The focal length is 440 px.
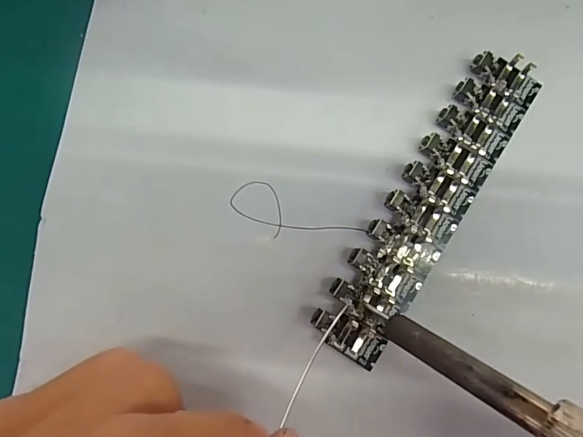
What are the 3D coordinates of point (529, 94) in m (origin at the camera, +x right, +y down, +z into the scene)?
(0.080, -0.042, 0.147)

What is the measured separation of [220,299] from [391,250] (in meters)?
0.06

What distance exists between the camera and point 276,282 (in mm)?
145

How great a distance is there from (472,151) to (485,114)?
13 millimetres

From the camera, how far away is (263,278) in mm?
145

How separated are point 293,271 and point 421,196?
48 millimetres

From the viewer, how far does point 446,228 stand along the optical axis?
141 mm

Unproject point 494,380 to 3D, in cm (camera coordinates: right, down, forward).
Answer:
(4.7, 3.7, 10.1)

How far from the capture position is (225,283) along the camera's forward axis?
0.479ft

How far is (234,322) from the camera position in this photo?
0.14 meters

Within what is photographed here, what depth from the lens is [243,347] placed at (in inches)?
5.54

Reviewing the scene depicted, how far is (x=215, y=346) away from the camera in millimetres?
141

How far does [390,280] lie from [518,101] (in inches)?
2.91

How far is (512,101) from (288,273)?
0.308ft

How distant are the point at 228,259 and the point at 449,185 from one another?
7.7 cm

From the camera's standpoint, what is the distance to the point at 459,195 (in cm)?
14.2

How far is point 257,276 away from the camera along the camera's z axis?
14.6 centimetres

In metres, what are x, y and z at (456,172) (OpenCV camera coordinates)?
(0.054, -0.015, 0.142)
